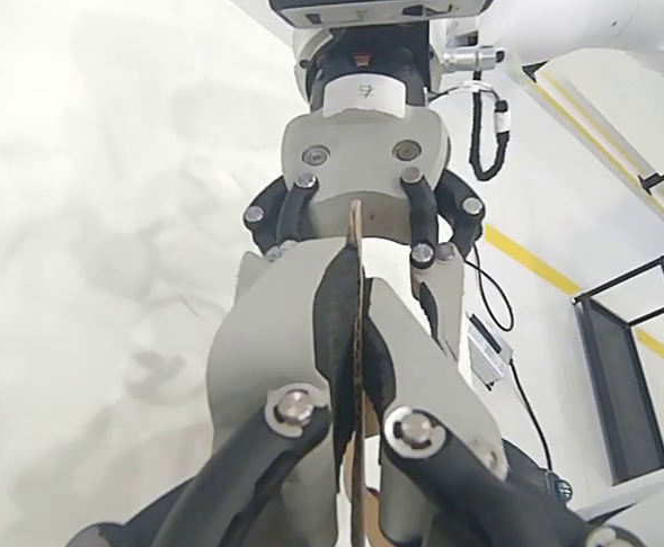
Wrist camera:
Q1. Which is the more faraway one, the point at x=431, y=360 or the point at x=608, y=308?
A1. The point at x=608, y=308

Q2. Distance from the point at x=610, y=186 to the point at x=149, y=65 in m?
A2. 3.32 meters

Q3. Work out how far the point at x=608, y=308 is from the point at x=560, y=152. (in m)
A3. 1.09 meters

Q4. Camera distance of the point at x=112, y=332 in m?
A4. 0.31 meters

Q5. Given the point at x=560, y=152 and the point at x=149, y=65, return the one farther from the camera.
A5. The point at x=560, y=152

